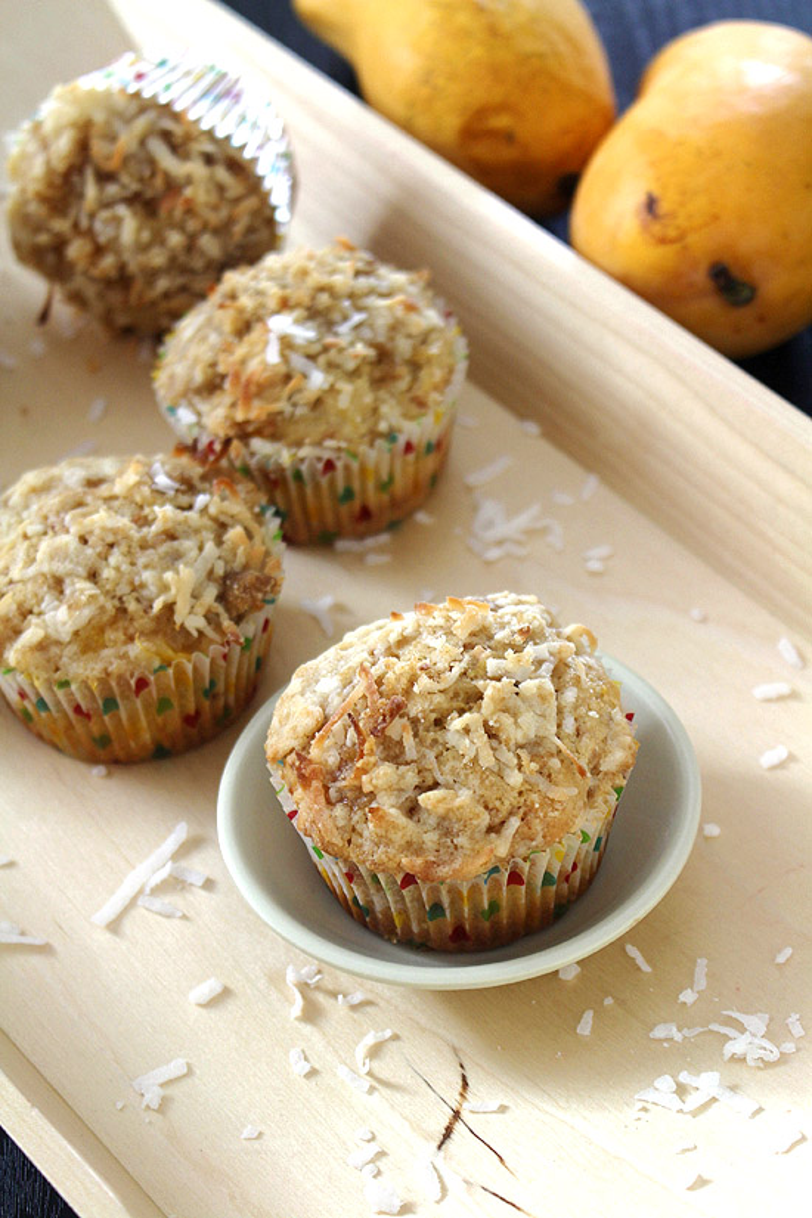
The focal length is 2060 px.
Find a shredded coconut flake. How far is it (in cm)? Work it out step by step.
Pixel: (140, 877)
Edges: (96, 924), (186, 826)
Size in pixels = sqrt((186 - 96)^2 + (924 - 826)^2) = 133 px
Actual size ≈ 2.8 cm
Distance = focal length * actual size / size in pixels = 2060 * 2.8 / 133 = 43.4 cm
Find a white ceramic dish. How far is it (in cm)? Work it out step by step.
Pixel: (541, 952)
Edges: (239, 886), (691, 837)
Size in pixels = sqrt((691 - 239)^2 + (886 - 837)^2) = 455 px
Actual size ≈ 9.0 cm
Distance = focal length * actual size / size in pixels = 2060 * 9.0 / 455 = 40.7 cm
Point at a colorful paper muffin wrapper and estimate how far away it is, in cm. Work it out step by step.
Pixel: (465, 899)
Edges: (338, 899), (592, 879)
Size in pixels = sqrt((592 - 338)^2 + (899 - 879)^2) = 255 px
Actual size ≈ 4.9 cm
Distance = focal length * actual size / size in pixels = 2060 * 4.9 / 255 = 39.6 cm
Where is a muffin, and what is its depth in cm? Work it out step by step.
Pixel: (455, 769)
Edges: (313, 858), (606, 672)
Size in pixels = sqrt((606 - 313)^2 + (858 - 672)^2) = 347 px
Actual size ≈ 6.5 cm
Distance = focal length * actual size / size in pixels = 2060 * 6.5 / 347 = 38.6 cm
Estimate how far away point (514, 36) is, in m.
0.540
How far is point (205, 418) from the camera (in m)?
0.482
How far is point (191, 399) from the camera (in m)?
0.488
